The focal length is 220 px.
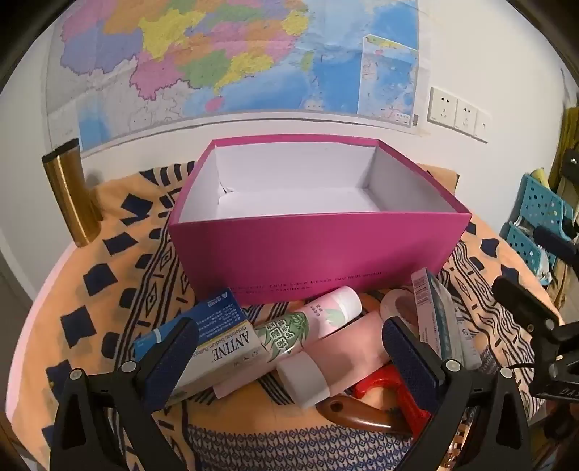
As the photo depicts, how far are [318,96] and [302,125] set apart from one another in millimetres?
69

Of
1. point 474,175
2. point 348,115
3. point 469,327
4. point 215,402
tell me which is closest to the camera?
point 215,402

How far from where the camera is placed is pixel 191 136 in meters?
0.360

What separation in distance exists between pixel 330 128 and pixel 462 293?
1.210 ft

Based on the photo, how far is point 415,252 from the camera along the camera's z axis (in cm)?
20.2

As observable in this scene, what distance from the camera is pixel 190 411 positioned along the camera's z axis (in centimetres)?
13.4

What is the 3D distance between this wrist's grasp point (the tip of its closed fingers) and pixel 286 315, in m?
0.060

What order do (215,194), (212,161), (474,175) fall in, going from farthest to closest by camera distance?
1. (474,175)
2. (215,194)
3. (212,161)

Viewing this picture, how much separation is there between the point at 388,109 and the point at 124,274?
1.803 ft

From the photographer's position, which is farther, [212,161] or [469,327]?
[212,161]

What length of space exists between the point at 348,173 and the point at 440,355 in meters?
0.345

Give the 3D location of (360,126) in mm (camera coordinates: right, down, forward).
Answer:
(141, -261, 381)

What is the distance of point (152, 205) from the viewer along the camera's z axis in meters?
0.383

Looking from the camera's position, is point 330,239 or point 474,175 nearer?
point 330,239

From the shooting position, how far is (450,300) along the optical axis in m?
0.190

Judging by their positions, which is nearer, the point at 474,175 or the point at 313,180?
the point at 313,180

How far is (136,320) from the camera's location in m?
0.194

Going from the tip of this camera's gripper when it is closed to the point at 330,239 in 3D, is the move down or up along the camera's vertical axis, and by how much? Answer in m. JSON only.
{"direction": "up", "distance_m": 0.047}

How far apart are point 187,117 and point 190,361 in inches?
16.19

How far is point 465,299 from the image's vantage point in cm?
22.0

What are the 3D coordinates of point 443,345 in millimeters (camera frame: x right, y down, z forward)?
(119, 70, 133)

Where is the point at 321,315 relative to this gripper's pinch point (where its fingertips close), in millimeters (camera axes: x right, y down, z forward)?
(26, 16, 51)

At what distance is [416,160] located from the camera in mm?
429

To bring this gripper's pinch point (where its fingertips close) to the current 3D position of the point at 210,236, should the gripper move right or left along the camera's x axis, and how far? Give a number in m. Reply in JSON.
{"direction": "left", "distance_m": 0.058}

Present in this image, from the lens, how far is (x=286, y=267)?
7.38 inches

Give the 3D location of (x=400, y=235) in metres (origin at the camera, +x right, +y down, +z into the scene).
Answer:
(0.098, -0.018, 0.181)
